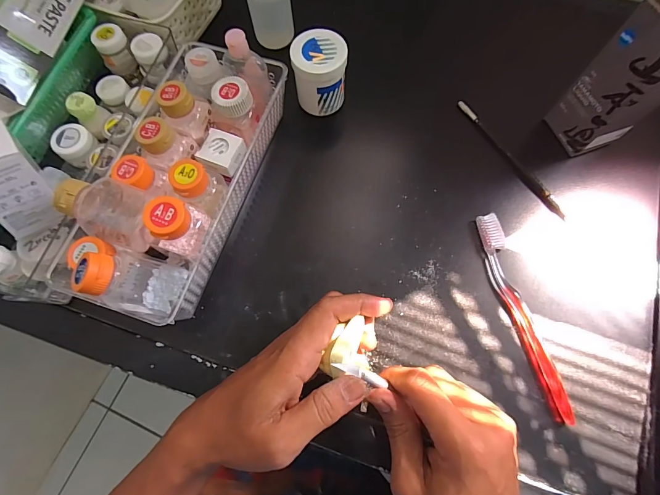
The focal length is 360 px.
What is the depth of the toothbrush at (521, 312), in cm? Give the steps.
Edges: (481, 216), (562, 424)
Real size parallel to the image plane ~ 20.2 cm
Apparent size = sqrt((562 - 481)**2 + (424 - 216)**2) = 223 px
Depth = focal length * real size / apparent size = 360 * 20.2 / 223 = 32.6 cm
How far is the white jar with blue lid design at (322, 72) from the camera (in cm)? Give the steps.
Edges: (318, 28), (318, 116)
Real size parallel to the image plane ~ 9.3 cm
Apparent size = 116 - 28 = 88 px
Depth = focal length * real size / apparent size = 360 * 9.3 / 88 = 38.0 cm
